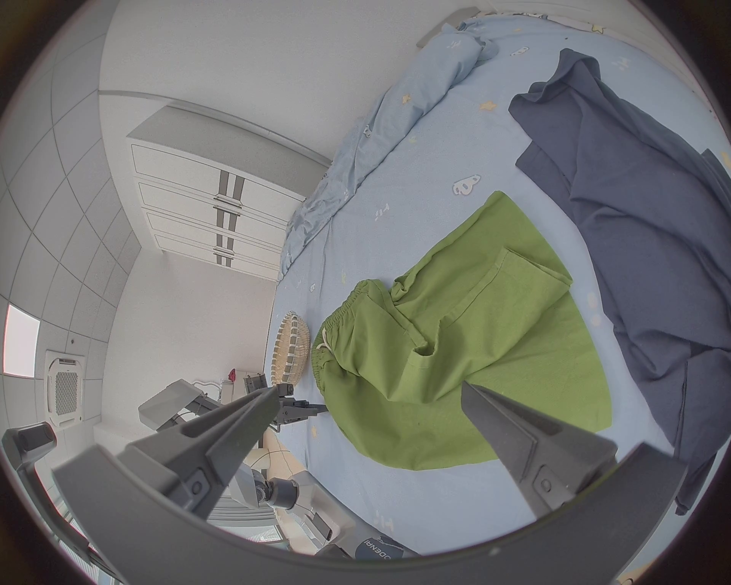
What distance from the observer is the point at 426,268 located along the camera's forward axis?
0.268 m

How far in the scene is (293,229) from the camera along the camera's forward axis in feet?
3.297

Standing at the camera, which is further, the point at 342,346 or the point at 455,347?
the point at 342,346

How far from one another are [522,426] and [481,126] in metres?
0.435

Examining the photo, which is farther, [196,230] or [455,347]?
[196,230]

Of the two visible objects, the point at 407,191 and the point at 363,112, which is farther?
the point at 363,112

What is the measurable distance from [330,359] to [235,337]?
2.921m

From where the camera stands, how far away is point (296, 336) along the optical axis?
53.6 centimetres

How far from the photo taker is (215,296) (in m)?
2.354

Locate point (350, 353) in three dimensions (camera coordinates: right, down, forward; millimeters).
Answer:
(-25, 106, 336)

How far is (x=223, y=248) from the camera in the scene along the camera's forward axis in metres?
1.818

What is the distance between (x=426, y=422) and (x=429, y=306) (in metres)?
0.158

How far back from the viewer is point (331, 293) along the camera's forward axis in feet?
1.882

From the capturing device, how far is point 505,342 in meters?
0.164

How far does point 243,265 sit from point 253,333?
112.7cm

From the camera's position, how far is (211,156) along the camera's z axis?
941 mm

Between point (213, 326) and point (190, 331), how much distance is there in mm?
373

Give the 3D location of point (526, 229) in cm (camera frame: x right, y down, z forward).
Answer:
(17.7, -6.9, 17.2)

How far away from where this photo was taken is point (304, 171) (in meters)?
1.389

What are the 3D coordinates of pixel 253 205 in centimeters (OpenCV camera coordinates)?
(-86.4, -68.4, 133.7)

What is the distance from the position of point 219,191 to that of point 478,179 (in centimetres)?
167.5

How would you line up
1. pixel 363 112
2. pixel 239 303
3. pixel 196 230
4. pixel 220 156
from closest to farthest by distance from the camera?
pixel 220 156 < pixel 363 112 < pixel 196 230 < pixel 239 303

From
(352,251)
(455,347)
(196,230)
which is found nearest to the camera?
(455,347)
